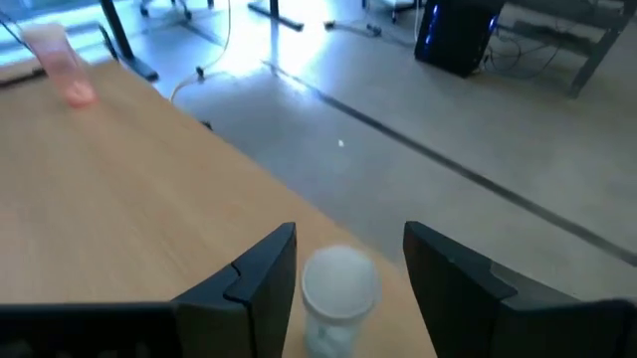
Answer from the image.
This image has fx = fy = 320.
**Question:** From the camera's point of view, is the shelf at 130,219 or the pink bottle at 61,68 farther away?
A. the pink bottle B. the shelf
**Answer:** A.

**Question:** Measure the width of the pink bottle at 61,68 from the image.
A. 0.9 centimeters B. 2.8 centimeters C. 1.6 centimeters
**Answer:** B.

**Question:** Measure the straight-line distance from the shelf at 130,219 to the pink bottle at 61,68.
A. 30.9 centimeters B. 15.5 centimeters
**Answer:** B.

